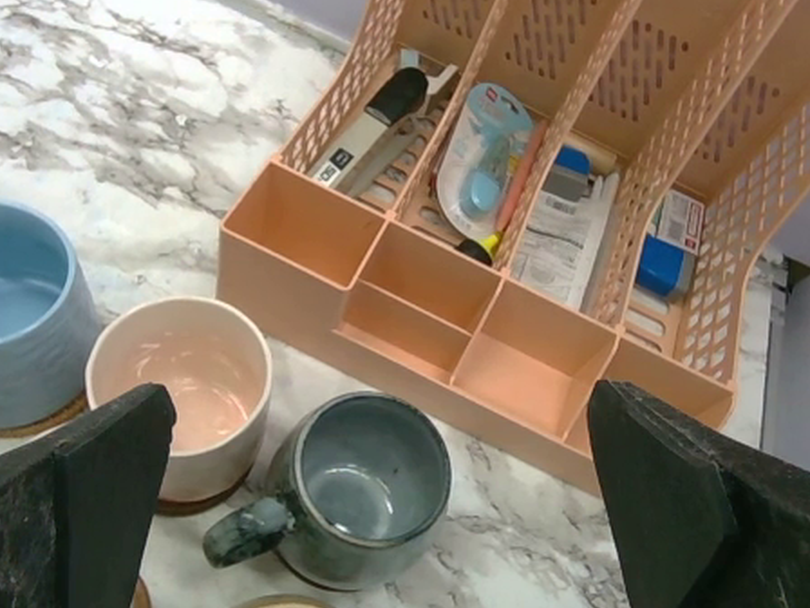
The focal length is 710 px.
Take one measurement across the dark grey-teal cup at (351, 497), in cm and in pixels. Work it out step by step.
Actual span ≈ 10.5 cm
Endpoints: (292, 569), (422, 414)
Apparent span = sqrt((422 - 292)^2 + (569 - 414)^2) = 202 px
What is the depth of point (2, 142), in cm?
49.9
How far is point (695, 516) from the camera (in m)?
0.097
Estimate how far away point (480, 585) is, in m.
0.427
